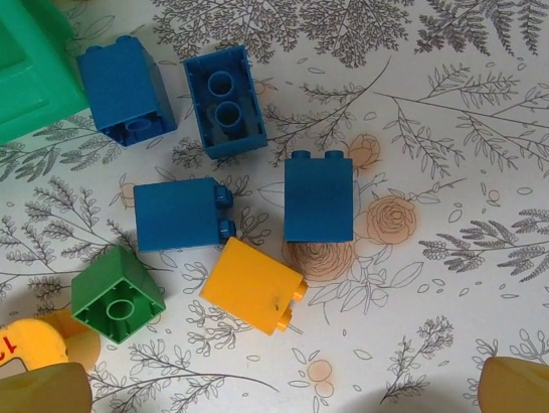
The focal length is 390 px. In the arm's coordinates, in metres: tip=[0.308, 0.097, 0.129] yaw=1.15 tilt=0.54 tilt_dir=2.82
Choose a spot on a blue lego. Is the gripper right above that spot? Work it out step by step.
Blue lego: at (319, 185)
Where the gripper would land: (295, 319)
Error right in the picture ≈ 0.013 m
Error up in the picture ≈ 0.064 m
Picture right, in the arm's axes = (cos(yaw), sin(yaw)) = (cos(1.15), sin(1.15)) = (0.408, 0.913)
Picture up, in the arm's axes = (-sin(yaw), cos(yaw)) = (-0.913, 0.408)
Move = error right × picture right + error up × picture up = 0.013 × (0.408, 0.913) + 0.064 × (-0.913, 0.408) = (-0.053, 0.038) m
Target = tip + move = (0.308, 0.097) + (-0.053, 0.038) = (0.255, 0.135) m
Distance to move = √((-0.053)² + 0.038²) = 0.065 m
Lined up (within 0.02 m)? 0.065 ≥ 0.02, so no
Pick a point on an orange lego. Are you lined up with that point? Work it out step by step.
Orange lego: at (249, 284)
Where the gripper would land: (295, 319)
Error right in the picture ≈ -0.020 m
Error up in the picture ≈ 0.020 m
Picture right, in the arm's axes = (cos(yaw), sin(yaw)) = (cos(1.15), sin(1.15)) = (0.408, 0.913)
Picture up, in the arm's axes = (-sin(yaw), cos(yaw)) = (-0.913, 0.408)
Move = error right × picture right + error up × picture up = -0.020 × (0.408, 0.913) + 0.020 × (-0.913, 0.408) = (-0.026, -0.010) m
Target = tip + move = (0.308, 0.097) + (-0.026, -0.010) = (0.282, 0.087) m
Distance to move = √((-0.026)² + (-0.010)²) = 0.028 m
Lined up (within 0.02 m)? 0.028 ≥ 0.02, so no
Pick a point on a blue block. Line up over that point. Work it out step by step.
Blue block: at (120, 73)
Where the gripper would land: (295, 319)
Error right in the picture ≈ -0.080 m
Error up in the picture ≈ 0.121 m
Picture right, in the arm's axes = (cos(yaw), sin(yaw)) = (cos(1.15), sin(1.15)) = (0.408, 0.913)
Picture up, in the arm's axes = (-sin(yaw), cos(yaw)) = (-0.913, 0.408)
Move = error right × picture right + error up × picture up = -0.080 × (0.408, 0.913) + 0.121 × (-0.913, 0.408) = (-0.143, -0.024) m
Target = tip + move = (0.308, 0.097) + (-0.143, -0.024) = (0.165, 0.073) m
Distance to move = √((-0.143)² + (-0.024)²) = 0.145 m
Lined up before the move (within 0.02 m)? 0.145 ≥ 0.02, so no
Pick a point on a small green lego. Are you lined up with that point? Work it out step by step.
Small green lego: at (118, 296)
Where the gripper would land: (295, 319)
Error right in the picture ≈ -0.085 m
Error up in the picture ≈ 0.014 m
Picture right, in the arm's axes = (cos(yaw), sin(yaw)) = (cos(1.15), sin(1.15)) = (0.408, 0.913)
Picture up, in the arm's axes = (-sin(yaw), cos(yaw)) = (-0.913, 0.408)
Move = error right × picture right + error up × picture up = -0.085 × (0.408, 0.913) + 0.014 × (-0.913, 0.408) = (-0.047, -0.072) m
Target = tip + move = (0.308, 0.097) + (-0.047, -0.072) = (0.261, 0.025) m
Distance to move = √((-0.047)² + (-0.072)²) = 0.086 m
Lined up (within 0.02 m)? 0.086 ≥ 0.02, so no
